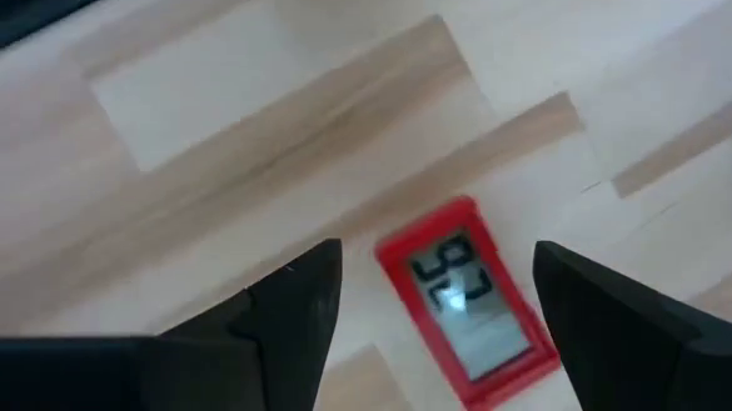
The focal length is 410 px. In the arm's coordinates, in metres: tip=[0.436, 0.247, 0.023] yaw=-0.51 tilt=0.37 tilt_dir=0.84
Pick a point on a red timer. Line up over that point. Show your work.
Red timer: at (477, 321)
Spot straight below the gripper: (425, 245)
Error right in the picture ≈ 0.018 m
Error up in the picture ≈ -0.026 m
Picture right, in the arm's axes = (cos(yaw), sin(yaw)) = (cos(-0.51), sin(-0.51)) = (0.873, -0.488)
Picture up, in the arm's axes = (-sin(yaw), cos(yaw)) = (0.488, 0.873)
Move = error right * picture right + error up * picture up = 0.018 * (0.873, -0.488) + (-0.026) * (0.488, 0.873) = (0.003, -0.031) m
New position = tip + move = (0.436, 0.247) + (0.003, -0.031) = (0.439, 0.216) m
Distance to move = sqrt(0.003^2 + (-0.031)^2) = 0.031 m
Lined up before the move (within 0.02 m)? 0.031 >= 0.02, so no
